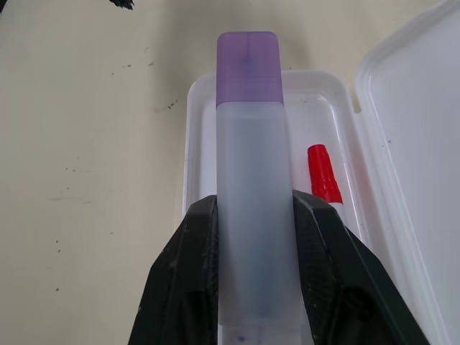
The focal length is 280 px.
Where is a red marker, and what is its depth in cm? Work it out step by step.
Location: (325, 187)
Opposite edges: (312, 189), (335, 182)
Apparent size = √((335 - 312)² + (189 - 182)²) = 24 px
Real size ≈ 1.4 cm
Distance from the camera = focal length × real size / apparent size = 280 × 1.4 / 24 = 16.3 cm
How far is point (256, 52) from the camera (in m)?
0.10
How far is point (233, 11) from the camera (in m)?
0.27
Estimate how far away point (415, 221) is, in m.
0.15
